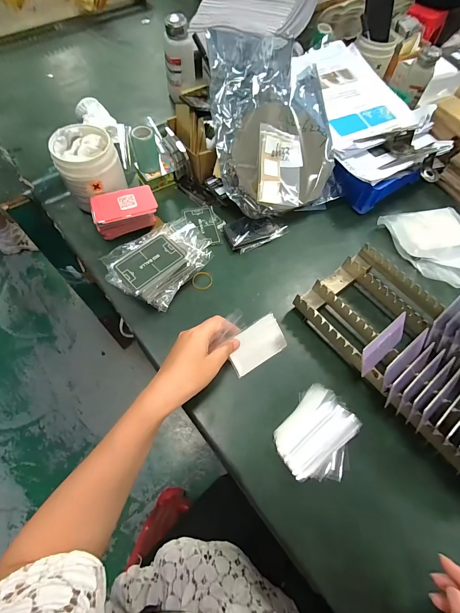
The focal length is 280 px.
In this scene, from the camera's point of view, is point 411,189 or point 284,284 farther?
point 411,189

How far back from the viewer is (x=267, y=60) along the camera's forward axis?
459 mm

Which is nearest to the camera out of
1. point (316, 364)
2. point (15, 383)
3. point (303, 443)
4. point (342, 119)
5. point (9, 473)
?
point (303, 443)

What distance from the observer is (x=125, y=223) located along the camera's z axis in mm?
460

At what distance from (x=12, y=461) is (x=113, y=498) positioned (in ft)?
3.19

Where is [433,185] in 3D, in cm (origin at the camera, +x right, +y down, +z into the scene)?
(40.7, -24.1, 56.8)

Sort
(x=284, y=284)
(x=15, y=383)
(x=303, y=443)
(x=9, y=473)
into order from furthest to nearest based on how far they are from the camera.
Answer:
(x=15, y=383)
(x=9, y=473)
(x=284, y=284)
(x=303, y=443)

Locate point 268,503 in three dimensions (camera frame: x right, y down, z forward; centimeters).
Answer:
(4.5, 23.4, 33.8)

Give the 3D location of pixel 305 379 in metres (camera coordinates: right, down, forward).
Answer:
(0.107, 0.104, 0.404)

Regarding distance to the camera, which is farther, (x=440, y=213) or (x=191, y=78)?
(x=191, y=78)

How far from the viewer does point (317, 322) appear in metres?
0.39

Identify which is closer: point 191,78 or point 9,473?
point 191,78

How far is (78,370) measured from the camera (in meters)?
1.11

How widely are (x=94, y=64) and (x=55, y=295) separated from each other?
878 mm

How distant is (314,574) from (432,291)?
437mm

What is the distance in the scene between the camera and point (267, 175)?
456 millimetres

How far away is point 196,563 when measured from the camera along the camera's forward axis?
37.9 cm

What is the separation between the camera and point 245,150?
1.525 feet

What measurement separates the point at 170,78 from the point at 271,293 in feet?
1.60

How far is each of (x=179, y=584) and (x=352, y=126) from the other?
767 mm

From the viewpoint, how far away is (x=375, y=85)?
0.60 metres

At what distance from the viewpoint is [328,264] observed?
19.25 inches

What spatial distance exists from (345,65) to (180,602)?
972mm
